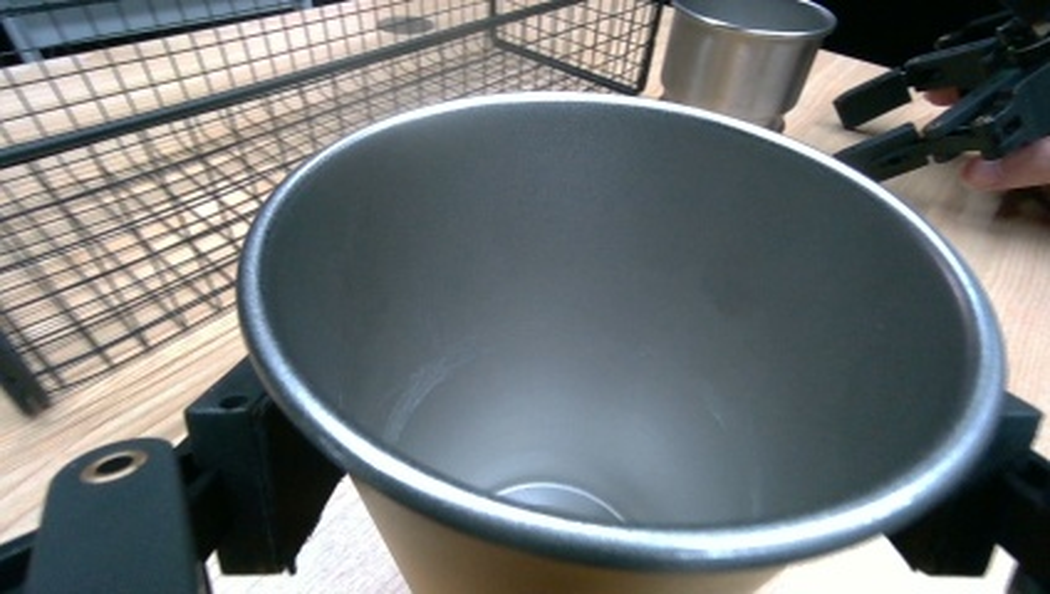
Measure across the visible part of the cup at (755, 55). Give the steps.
True span ≈ 6.8 cm
Edges: (671, 32), (809, 71)
Span in the image = sqrt((809 - 671)^2 + (71 - 32)^2) = 143 px
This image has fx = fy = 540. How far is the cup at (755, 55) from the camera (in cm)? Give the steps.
Distance = focal length * true span / span in the image = 540 * 6.8 / 143 = 25.7 cm
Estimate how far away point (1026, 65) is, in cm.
25.8
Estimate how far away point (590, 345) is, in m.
0.110
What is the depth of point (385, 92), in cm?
35.7
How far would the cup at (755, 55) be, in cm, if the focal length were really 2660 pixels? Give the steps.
Distance = focal length * true span / span in the image = 2660 * 6.8 / 143 = 126.5 cm
